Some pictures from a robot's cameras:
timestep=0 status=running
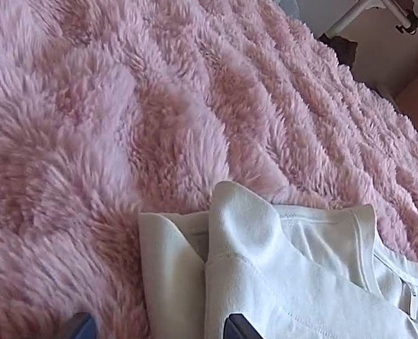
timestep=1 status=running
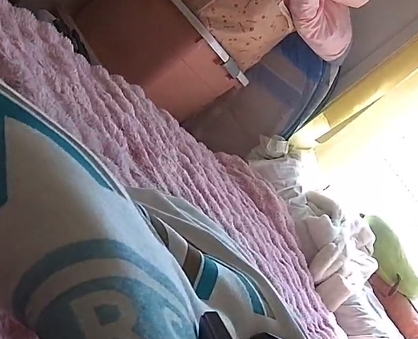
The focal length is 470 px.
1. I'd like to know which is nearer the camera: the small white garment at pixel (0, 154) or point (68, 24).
The small white garment at pixel (0, 154).
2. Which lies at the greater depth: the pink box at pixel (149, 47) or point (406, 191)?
Point (406, 191).
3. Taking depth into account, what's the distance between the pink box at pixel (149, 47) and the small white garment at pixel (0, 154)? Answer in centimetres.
Approximately 149.9 centimetres.
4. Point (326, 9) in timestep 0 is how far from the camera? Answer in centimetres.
Approximately 150.8 centimetres.
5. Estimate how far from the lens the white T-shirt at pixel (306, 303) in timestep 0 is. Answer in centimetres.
Approximately 25.4 centimetres.
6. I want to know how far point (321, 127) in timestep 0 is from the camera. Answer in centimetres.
Approximately 45.3 centimetres.
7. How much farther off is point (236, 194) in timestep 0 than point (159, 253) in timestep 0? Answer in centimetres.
Approximately 4.3 centimetres.
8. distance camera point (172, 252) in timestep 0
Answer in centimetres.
Approximately 19.5 centimetres.
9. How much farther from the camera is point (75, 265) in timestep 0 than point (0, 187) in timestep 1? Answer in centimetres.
6.7 centimetres.
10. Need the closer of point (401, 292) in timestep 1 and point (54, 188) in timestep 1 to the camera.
Point (54, 188) in timestep 1.
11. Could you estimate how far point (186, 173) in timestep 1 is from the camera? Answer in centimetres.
Approximately 104.5 centimetres.
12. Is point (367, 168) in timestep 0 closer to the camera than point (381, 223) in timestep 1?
Yes.
